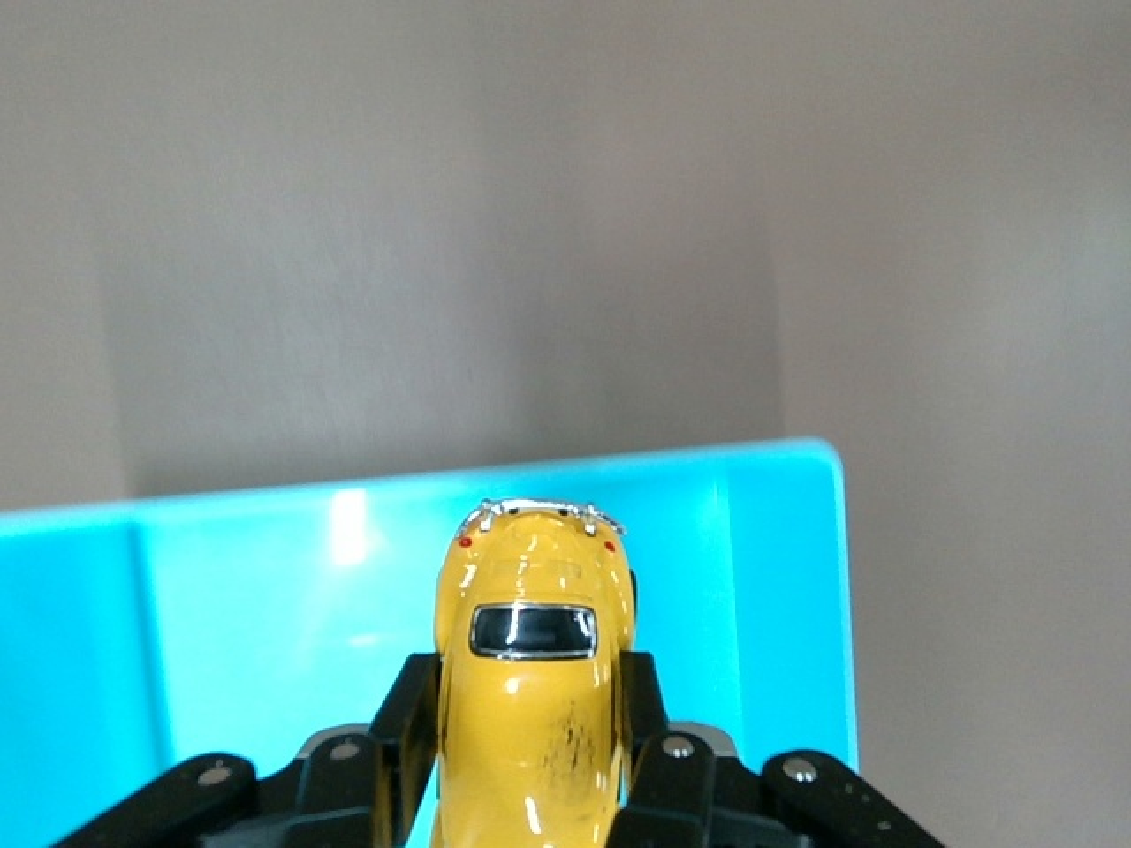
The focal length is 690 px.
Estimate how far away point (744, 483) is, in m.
0.344
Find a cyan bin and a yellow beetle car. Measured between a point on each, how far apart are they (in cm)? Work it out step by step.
Cyan bin: at (241, 622), depth ≈ 33.2 cm
Yellow beetle car: at (536, 592), depth ≈ 14.4 cm
Offset in the image plane ≈ 16.5 cm
Depth offset = 33.2 - 14.4 = 18.8 cm
Distance = √(offset in the image plane² + depth offset²) = √(16.5² + 18.8²) = 25.0 cm
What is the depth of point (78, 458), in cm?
31.9
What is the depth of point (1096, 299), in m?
0.401
